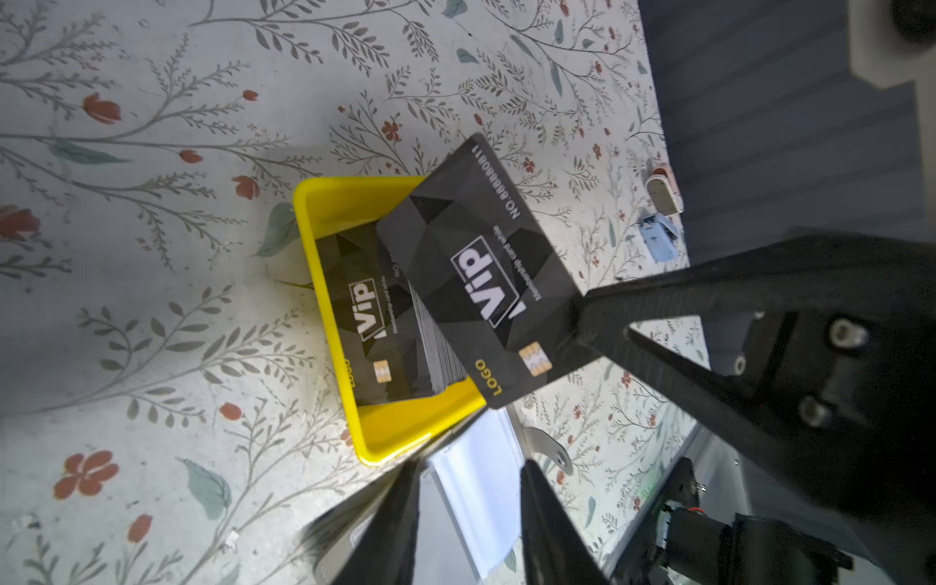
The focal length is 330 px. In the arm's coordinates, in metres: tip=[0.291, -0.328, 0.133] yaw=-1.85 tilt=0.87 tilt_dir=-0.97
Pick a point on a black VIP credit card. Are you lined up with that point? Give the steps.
Black VIP credit card: pixel (463, 236)
Where the gripper would land, going straight down: (365, 431)
Gap right in the picture ~ 0.007 m
Gap up in the picture ~ 0.074 m
Picture right, in the arm's axes = (cos(yaw), sin(yaw)) = (cos(-1.85), sin(-1.85)) = (-0.276, -0.961)
Picture up, in the arm's axes = (-sin(yaw), cos(yaw)) = (0.961, -0.276)
Move = gap right * picture right + gap up * picture up = 0.007 * (-0.276, -0.961) + 0.074 * (0.961, -0.276) = (0.069, -0.027) m
New position = tip + move = (0.291, -0.328) + (0.069, -0.027) = (0.360, -0.355) m
Distance to move = sqrt(0.069**2 + (-0.027)**2) = 0.074 m
Lined up (within 0.02 m)? 0.074 >= 0.02, so no
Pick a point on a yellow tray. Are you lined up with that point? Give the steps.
Yellow tray: pixel (336, 204)
Where the gripper would land, going straight down: (365, 431)
Gap right in the picture ~ -0.018 m
Gap up in the picture ~ 0.105 m
Picture right, in the arm's axes = (cos(yaw), sin(yaw)) = (cos(-1.85), sin(-1.85)) = (-0.276, -0.961)
Picture up, in the arm's axes = (-sin(yaw), cos(yaw)) = (0.961, -0.276)
Move = gap right * picture right + gap up * picture up = -0.018 * (-0.276, -0.961) + 0.105 * (0.961, -0.276) = (0.106, -0.012) m
New position = tip + move = (0.291, -0.328) + (0.106, -0.012) = (0.397, -0.340) m
Distance to move = sqrt(0.106**2 + (-0.012)**2) = 0.107 m
Lined up (within 0.02 m)? 0.107 >= 0.02, so no
